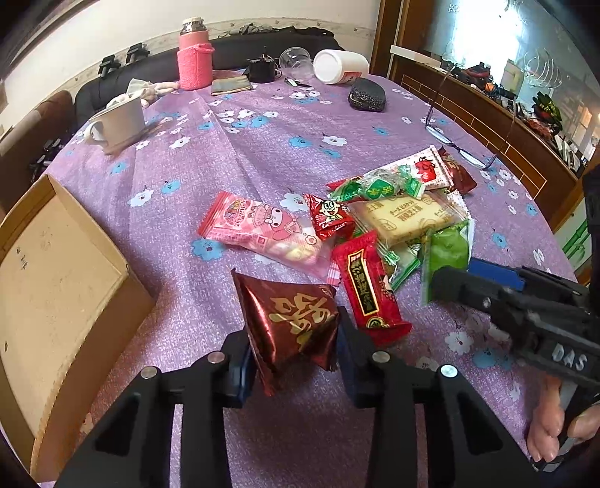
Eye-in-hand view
If columns are counted from the image's left edge, is the green snack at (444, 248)'s column number minus the long pink packet at (269, 231)'s positive or negative?
positive
Taking max over x of the image's centre point and the green snack, which would be picked, the centre or the object?
the object
Which direction, right or left in the image, do you nudge the red packet at (371, 297) to move it farther from the long pink packet at (269, 231)?
right
